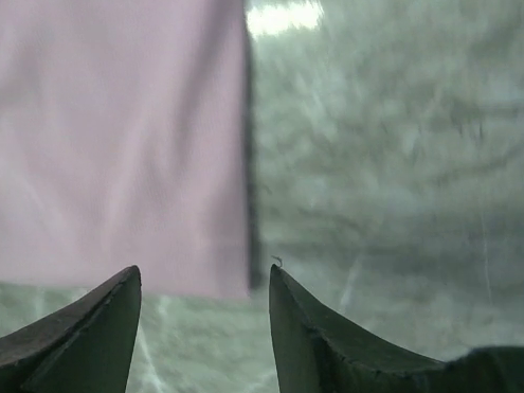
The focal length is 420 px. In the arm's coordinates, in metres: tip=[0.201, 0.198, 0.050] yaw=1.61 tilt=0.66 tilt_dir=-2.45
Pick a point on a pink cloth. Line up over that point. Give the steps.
Pink cloth: pixel (67, 107)
Going straight down, the gripper lands at: (248, 236)
Offset right in the picture ≈ -0.096 m
Offset up in the picture ≈ 0.053 m
Picture right, in the arm's axes = (cos(yaw), sin(yaw)) = (cos(1.61), sin(1.61)) = (-0.039, 0.999)
Picture up, in the arm's axes = (-sin(yaw), cos(yaw)) = (-0.999, -0.039)
Move = offset right × picture right + offset up × picture up = -0.096 × (-0.039, 0.999) + 0.053 × (-0.999, -0.039) = (-0.049, -0.098) m
Target = tip + move = (0.201, 0.198) + (-0.049, -0.098) = (0.152, 0.100) m
Distance to move = √((-0.049)² + (-0.098)²) = 0.110 m
Already lined up (within 0.02 m)? 0.110 ≥ 0.02, so no
